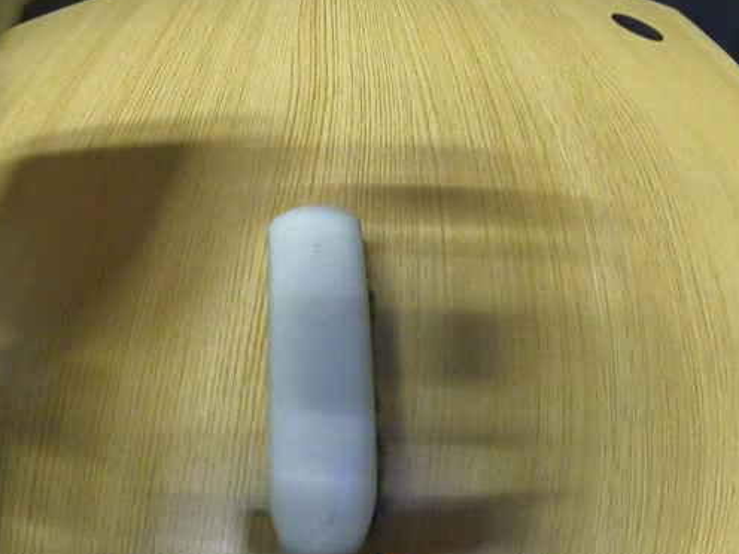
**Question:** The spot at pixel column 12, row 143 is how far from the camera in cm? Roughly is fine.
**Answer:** 27

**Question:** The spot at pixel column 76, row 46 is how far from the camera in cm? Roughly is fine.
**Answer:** 35

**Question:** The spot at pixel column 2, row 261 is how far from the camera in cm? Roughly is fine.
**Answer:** 21

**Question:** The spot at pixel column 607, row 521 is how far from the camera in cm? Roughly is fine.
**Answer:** 15

